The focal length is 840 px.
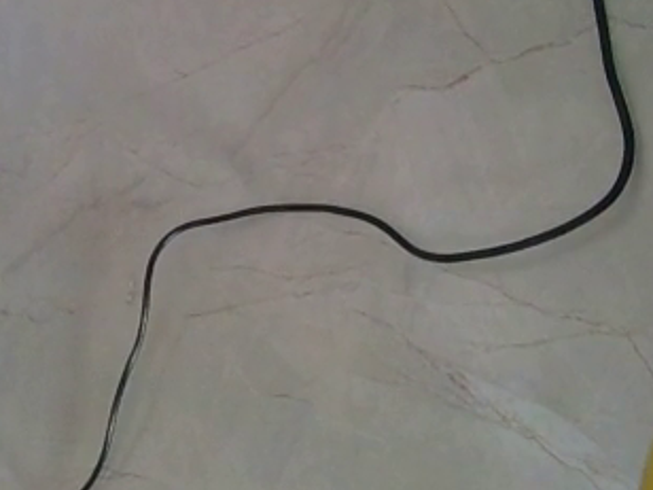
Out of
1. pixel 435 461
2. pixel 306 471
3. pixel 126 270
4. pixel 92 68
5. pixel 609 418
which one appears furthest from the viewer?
pixel 92 68

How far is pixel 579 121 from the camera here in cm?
24.1

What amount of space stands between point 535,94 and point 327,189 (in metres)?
0.076

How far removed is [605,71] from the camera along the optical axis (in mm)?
239

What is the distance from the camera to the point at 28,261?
0.382 m

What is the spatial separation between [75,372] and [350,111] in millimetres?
166

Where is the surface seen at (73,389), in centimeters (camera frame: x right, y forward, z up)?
(-10.7, 35.0, -6.1)

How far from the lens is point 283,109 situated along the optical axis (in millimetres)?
304

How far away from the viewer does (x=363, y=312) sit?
273mm

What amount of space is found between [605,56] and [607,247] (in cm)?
5.3

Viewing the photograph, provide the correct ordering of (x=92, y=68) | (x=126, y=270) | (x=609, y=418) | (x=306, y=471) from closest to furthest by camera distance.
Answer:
(x=609, y=418) → (x=306, y=471) → (x=126, y=270) → (x=92, y=68)

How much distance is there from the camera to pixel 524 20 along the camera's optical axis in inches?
10.01

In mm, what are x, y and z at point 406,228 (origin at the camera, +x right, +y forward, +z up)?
(24, 268, 6)

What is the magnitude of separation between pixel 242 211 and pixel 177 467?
0.319ft

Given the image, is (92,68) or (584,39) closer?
(584,39)

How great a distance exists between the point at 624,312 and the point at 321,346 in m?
0.095

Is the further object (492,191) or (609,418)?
(492,191)

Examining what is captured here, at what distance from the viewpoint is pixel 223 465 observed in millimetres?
297

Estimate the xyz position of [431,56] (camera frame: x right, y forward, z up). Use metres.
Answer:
(0.034, 0.271, 0.061)

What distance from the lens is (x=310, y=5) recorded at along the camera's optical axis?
0.302 m

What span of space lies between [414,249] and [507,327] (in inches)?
1.38

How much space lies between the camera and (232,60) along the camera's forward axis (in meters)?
0.322

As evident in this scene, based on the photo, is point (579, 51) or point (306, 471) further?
point (306, 471)
